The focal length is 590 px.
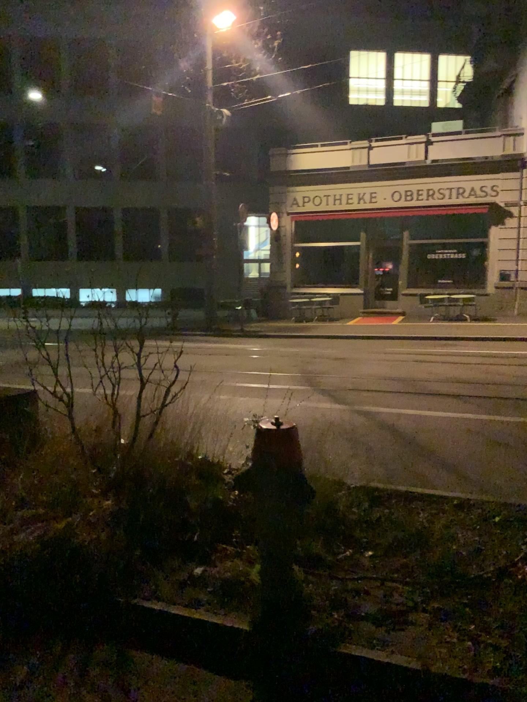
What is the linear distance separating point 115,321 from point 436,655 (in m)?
2.39

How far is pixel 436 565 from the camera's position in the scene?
2693 millimetres

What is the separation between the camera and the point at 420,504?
3248 mm

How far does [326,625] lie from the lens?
2.32 m

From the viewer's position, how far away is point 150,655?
233 cm

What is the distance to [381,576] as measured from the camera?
263 cm

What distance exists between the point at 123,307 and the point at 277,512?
5.27 feet

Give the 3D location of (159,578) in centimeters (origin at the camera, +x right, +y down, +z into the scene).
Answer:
(-48, 109, 270)

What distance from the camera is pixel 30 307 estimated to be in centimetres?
328

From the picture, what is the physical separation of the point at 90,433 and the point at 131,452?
0.42m

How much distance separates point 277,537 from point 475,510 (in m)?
1.29

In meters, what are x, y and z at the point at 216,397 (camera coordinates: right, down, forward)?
(-0.29, 0.34, 3.68)

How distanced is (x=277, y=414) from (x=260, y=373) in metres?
0.28

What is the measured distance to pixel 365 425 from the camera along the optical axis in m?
3.52

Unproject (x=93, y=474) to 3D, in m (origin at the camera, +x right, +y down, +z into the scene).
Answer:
(-0.99, 0.77, 3.44)

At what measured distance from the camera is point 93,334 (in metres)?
3.56

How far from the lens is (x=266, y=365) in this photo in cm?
359
